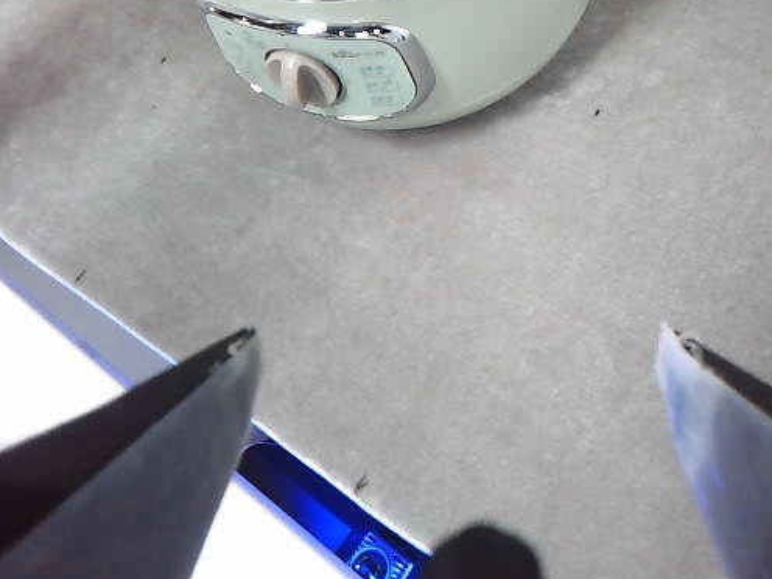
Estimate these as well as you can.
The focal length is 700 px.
Tell me if the gripper is on the right or left side of the pot at pixel (407, 33) as shown in the photo.
Answer: right
As pictured, is the knob to the right or the left of the gripper fingers?
Answer: left
With a forward move of 97 mm, do the fingertips end up beyond where they'd be level with the knob?
Answer: no
